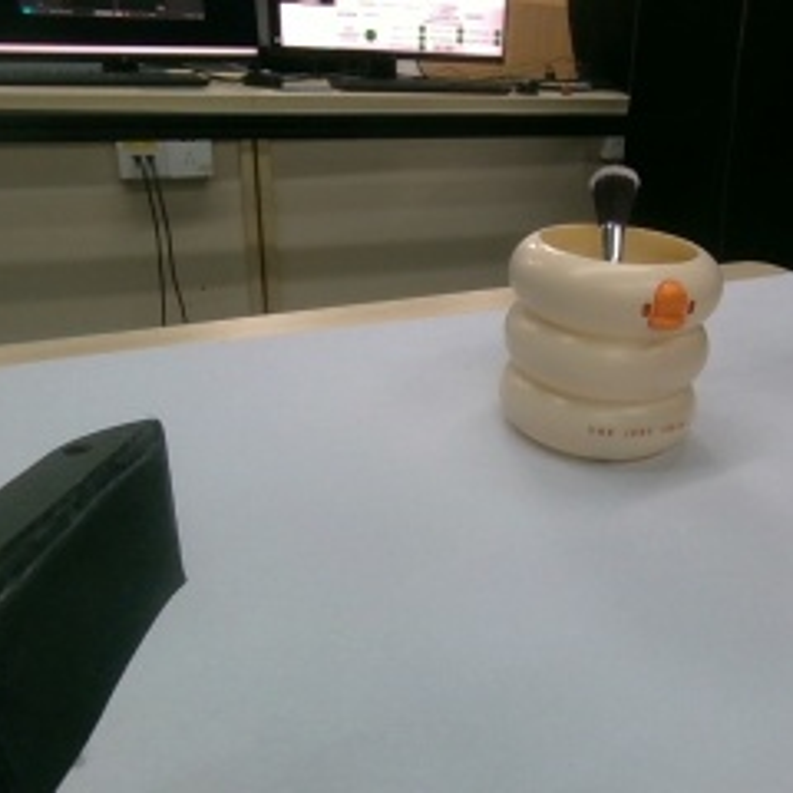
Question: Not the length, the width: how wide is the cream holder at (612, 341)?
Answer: Looks like 9.4 cm.

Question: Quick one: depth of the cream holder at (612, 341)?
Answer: Maybe 32.2 cm.

